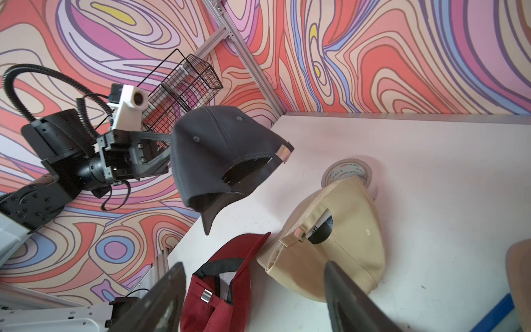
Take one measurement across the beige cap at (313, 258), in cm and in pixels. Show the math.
Real span ≈ 18.1 cm
Endpoints: (277, 280), (378, 220)
Span in the image = √((378 − 277)² + (280 − 220)²) = 117 px
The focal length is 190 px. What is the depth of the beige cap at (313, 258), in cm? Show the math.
Distance from the camera = focal length × real span ÷ span in the image = 190 × 18.1 ÷ 117 = 29.4 cm
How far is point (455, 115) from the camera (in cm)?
37.9
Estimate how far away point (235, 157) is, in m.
0.26
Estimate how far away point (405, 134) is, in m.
0.41
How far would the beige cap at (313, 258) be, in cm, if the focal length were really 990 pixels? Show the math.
Distance from the camera = focal length × real span ÷ span in the image = 990 × 18.1 ÷ 117 = 153.2 cm
